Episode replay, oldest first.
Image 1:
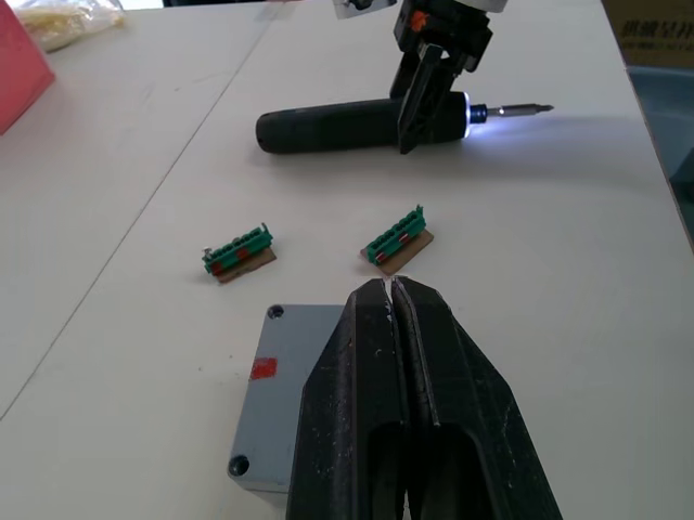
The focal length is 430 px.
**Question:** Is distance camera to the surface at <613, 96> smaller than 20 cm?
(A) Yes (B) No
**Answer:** B

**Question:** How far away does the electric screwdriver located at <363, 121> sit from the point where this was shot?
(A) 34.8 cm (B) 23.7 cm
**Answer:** A

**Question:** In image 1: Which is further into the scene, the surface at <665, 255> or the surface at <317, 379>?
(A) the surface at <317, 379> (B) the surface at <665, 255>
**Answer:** B

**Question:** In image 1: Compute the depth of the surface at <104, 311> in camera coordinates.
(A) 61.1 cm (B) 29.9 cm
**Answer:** B

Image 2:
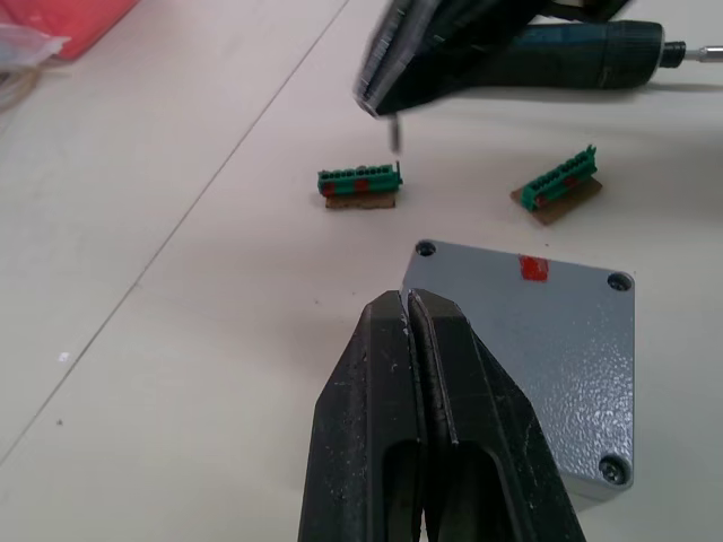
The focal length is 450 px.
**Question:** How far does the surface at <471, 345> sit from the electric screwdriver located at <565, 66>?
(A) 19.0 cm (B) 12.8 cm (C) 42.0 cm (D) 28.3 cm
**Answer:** D

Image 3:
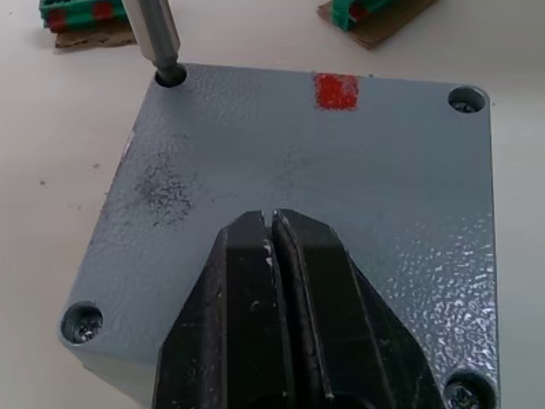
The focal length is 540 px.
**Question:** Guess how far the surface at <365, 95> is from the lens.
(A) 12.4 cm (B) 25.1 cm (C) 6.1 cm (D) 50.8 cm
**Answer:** A

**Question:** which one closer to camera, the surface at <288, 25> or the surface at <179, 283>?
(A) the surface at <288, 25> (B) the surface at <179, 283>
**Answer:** B

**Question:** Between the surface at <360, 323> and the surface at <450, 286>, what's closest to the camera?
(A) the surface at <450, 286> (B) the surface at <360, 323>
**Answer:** B

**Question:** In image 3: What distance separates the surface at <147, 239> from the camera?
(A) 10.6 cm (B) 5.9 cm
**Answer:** A

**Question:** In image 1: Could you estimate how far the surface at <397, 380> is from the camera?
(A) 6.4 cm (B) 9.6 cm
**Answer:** A

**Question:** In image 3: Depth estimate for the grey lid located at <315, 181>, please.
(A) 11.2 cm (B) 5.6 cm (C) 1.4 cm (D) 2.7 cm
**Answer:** A

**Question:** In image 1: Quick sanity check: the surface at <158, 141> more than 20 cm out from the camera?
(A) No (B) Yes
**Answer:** B

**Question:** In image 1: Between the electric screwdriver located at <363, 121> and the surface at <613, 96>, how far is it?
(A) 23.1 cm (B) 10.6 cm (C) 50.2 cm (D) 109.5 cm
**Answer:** A

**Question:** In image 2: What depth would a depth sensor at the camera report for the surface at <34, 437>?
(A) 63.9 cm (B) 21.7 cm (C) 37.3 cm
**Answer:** B

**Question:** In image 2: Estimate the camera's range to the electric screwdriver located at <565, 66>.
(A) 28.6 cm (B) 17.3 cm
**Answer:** A

